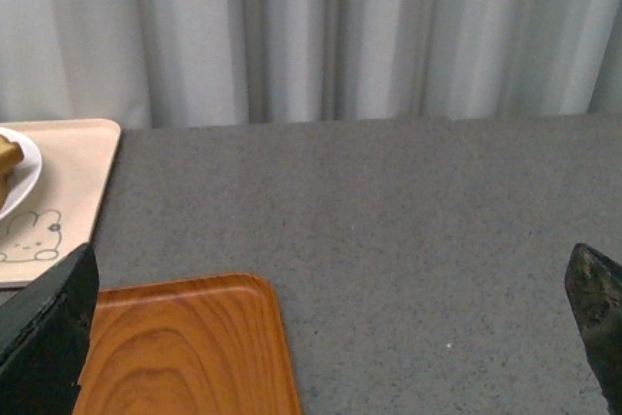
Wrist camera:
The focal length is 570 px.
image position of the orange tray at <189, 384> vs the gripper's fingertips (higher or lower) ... lower
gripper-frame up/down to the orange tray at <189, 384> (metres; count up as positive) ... -0.281
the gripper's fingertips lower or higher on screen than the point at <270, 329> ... higher
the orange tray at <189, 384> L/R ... left
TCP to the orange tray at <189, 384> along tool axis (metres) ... 0.177
